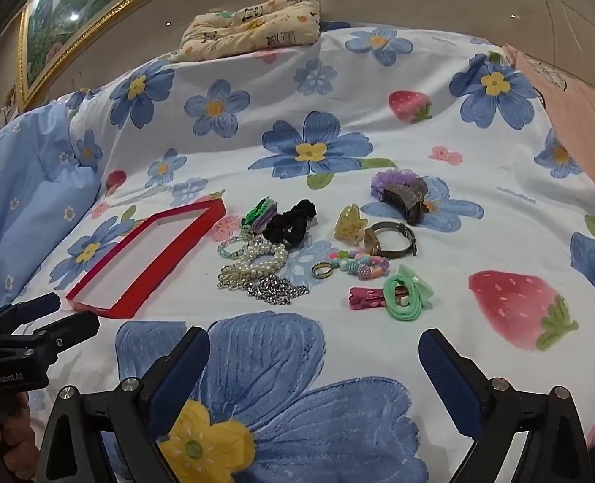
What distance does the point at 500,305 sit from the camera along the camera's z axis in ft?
0.563

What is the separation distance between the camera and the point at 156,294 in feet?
0.970

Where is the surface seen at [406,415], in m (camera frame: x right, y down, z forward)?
(0.067, 0.108, 0.124)

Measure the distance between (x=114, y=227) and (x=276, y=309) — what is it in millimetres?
573

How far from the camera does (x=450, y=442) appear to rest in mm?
103

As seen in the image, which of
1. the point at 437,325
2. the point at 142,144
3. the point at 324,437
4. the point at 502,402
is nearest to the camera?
the point at 502,402

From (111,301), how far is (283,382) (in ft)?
1.045

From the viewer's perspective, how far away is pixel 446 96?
20.09 inches

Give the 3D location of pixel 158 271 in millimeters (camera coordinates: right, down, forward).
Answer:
(-190, 38, 315)

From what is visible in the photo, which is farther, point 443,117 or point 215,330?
point 443,117

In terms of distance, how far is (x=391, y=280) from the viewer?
219mm

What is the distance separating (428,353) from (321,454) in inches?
3.70

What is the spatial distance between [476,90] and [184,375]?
2.506 feet

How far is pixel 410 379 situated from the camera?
0.141 metres

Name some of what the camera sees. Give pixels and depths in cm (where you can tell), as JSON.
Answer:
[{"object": "blue pillow", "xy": [24, 201]}, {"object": "black scrunchie", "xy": [291, 224], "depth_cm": 34.5}, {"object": "ring", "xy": [320, 270]}, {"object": "silver chain", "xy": [275, 289]}, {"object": "shallow red tray", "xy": [115, 311], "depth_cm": 24.2}, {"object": "green hair tie", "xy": [404, 292]}]

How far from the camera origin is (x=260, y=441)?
12.9 centimetres

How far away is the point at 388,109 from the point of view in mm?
574

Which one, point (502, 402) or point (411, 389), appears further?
point (411, 389)
